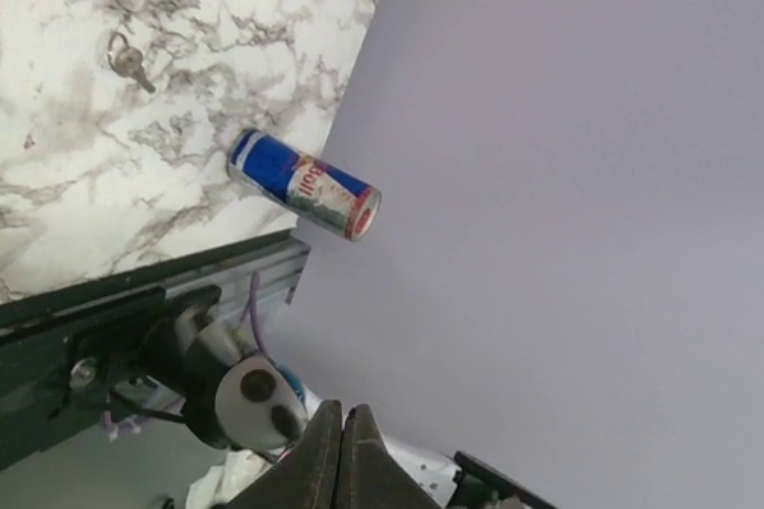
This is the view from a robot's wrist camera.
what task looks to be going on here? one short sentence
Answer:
Probably a robot arm doing tabletop pick-up, though the target isn't clear yet.
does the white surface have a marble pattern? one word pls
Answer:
Yes
What does the blue can at 304,184 measure lengthwise in inches? Answer in JSON.
Answer:
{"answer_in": 5.5}
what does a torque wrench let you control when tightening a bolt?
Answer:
how much torque is applied
I need the width of the blue can at 304,184. (Unit: inches) Answer in JSON.
Answer:
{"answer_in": 2.0}
What's the depth of the key at 125,61 in this frame in inches? Answer in JSON.
Answer:
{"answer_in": 14.5}
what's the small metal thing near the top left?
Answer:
a key on a ring
